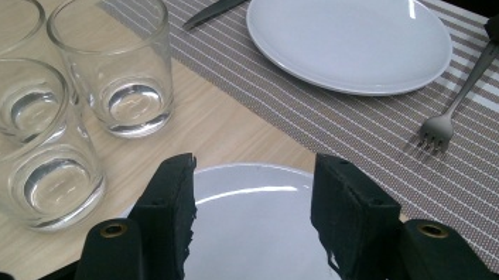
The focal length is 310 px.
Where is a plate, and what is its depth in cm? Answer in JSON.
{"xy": [362, 44], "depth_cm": 31.1}
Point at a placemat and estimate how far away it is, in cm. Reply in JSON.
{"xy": [461, 188], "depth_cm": 22.6}
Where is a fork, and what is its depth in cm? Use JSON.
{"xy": [436, 133], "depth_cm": 25.4}
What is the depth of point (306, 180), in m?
0.201
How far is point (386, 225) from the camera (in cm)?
7.2
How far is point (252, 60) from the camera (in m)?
0.301
